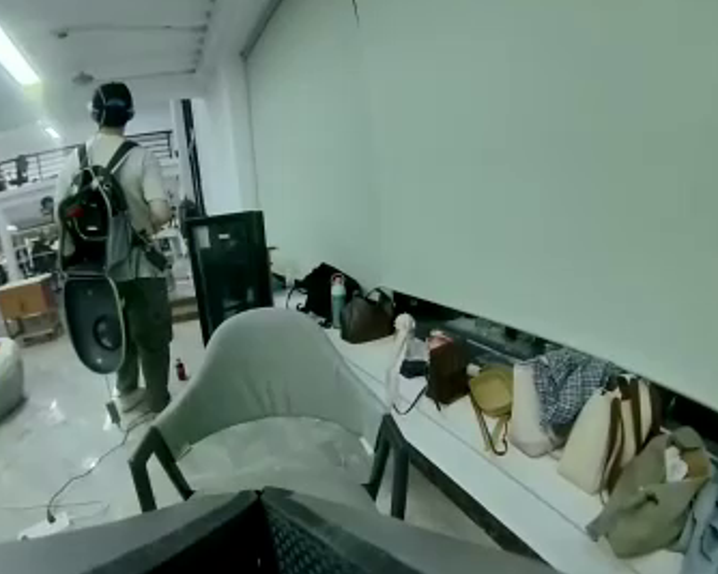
Behind the chair at pixel x=267, y=372, at a greater camera distance, sits the spot at pixel x=207, y=89, by two hundred fifty-six centimetres.
Of the spot at pixel x=259, y=147 and the spot at pixel x=454, y=196, the one in front from the camera's view is the spot at pixel x=454, y=196.
The distance from the camera to the spot at pixel x=499, y=239 is one hundred seven centimetres.
Looking at the spot at pixel x=426, y=170 and the spot at pixel x=299, y=254, what sits nearer the lens is the spot at pixel x=426, y=170.
Relative to the camera, the spot at pixel x=302, y=486 sits at a depth of sixty-three centimetres.
